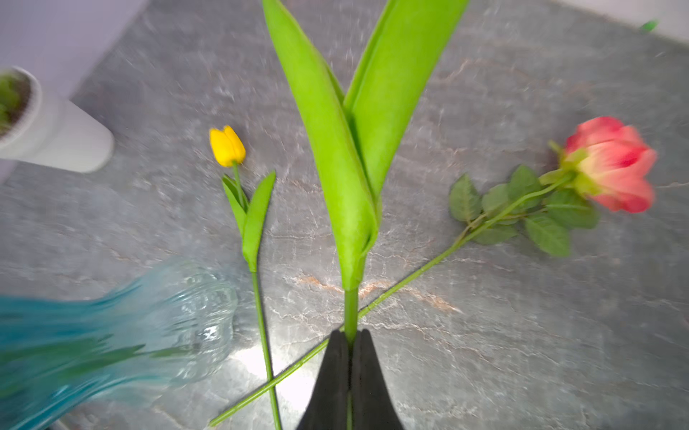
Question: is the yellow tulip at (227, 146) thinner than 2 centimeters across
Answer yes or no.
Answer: no

